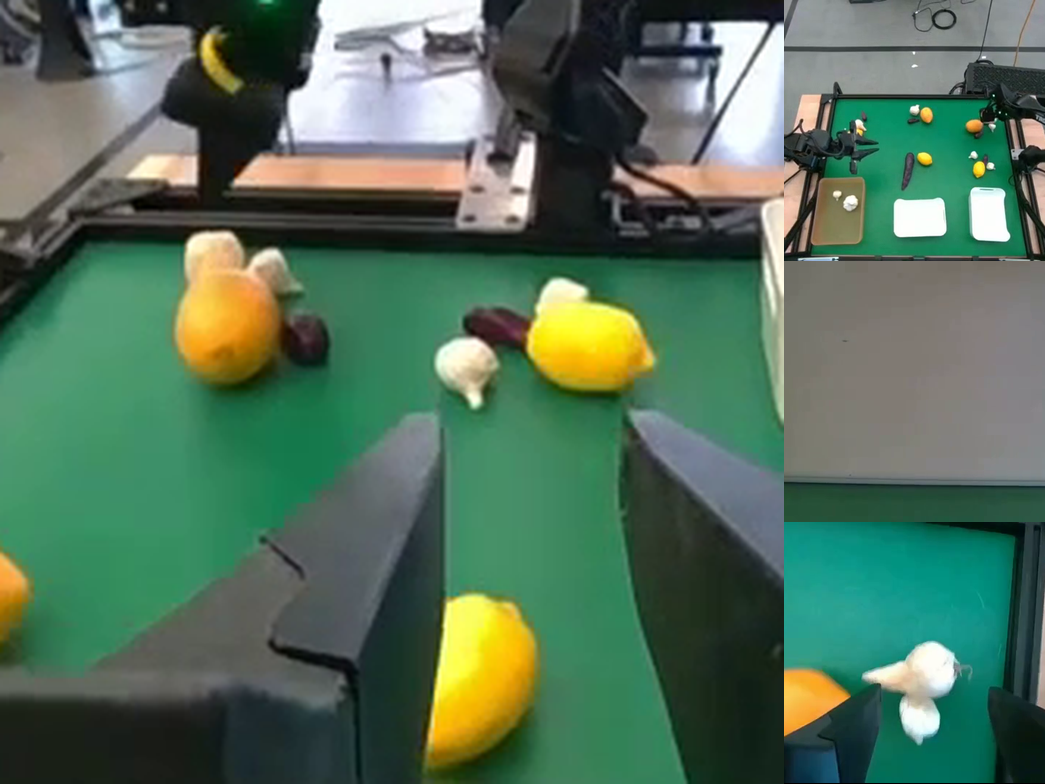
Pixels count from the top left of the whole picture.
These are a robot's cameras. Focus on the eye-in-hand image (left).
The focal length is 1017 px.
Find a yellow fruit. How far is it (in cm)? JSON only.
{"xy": [479, 676], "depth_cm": 35.2}
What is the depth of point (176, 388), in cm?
58.1
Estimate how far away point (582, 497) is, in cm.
48.7
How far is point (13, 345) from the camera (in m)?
0.629
